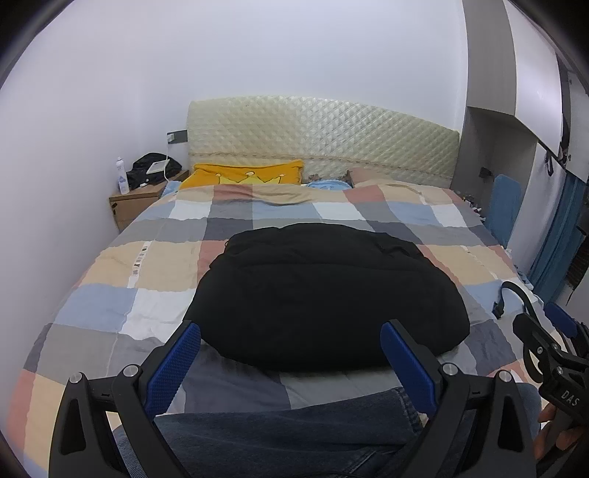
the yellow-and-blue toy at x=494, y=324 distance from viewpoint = not found
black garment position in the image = x=324, y=294
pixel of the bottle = x=122, y=181
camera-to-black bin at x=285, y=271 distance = can't see any black bin
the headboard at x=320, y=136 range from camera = 1157 mm
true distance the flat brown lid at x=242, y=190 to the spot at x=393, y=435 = not in the image
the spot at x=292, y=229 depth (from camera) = 469 mm
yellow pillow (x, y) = x=247, y=175
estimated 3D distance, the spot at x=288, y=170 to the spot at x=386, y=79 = 894 mm
